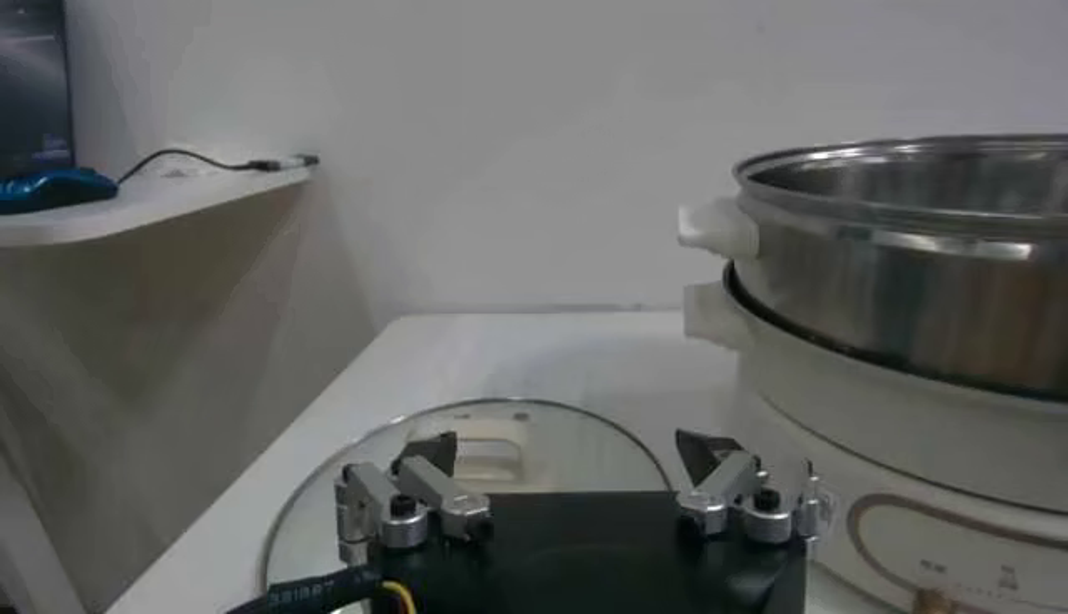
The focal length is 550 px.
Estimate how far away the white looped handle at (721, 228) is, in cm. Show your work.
True span ≈ 4.3 cm
Edge pixels: (680, 228), (756, 228)
Span in pixels = 756 − 680 = 76 px
Distance = focal length × true span / span in pixels = 550 × 4.3 / 76 = 31.1 cm
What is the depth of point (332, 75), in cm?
66.3
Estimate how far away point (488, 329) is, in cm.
69.2
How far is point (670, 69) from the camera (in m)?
0.609
